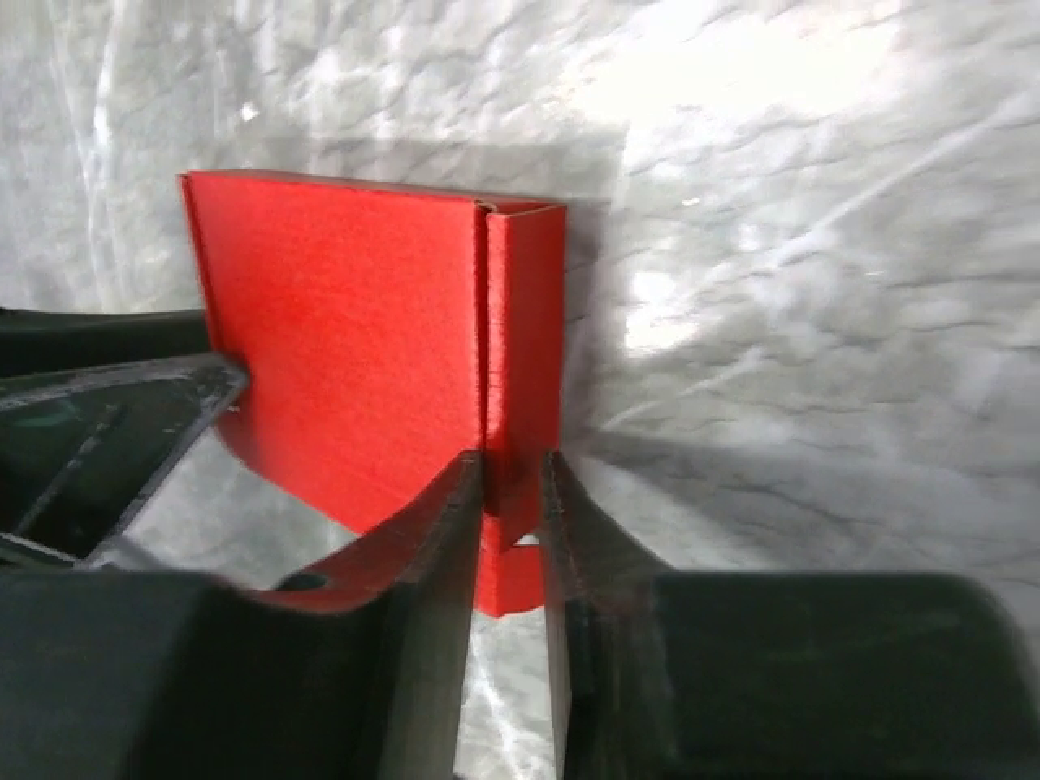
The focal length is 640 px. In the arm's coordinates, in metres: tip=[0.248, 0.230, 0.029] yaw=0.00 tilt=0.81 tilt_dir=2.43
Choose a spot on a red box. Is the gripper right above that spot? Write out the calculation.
Red box: at (392, 316)
Spot straight below the gripper: (509, 465)
Error right in the image ≈ -0.031 m
Error up in the image ≈ 0.032 m
Image right, in the arm's axes = (cos(yaw), sin(yaw)) = (cos(0.00), sin(0.00)) = (1.000, 0.000)
Image up, in the arm's axes = (-sin(yaw), cos(yaw)) = (0.000, 1.000)
Move = error right * image right + error up * image up = -0.031 * (1.000, 0.000) + 0.032 * (0.000, 1.000) = (-0.031, 0.032) m
New position = tip + move = (0.248, 0.230) + (-0.031, 0.032) = (0.217, 0.262) m
Length of the move = sqrt((-0.031)^2 + 0.032^2) = 0.045 m
Lined up (within 0.02 m)? 0.045 >= 0.02, so no
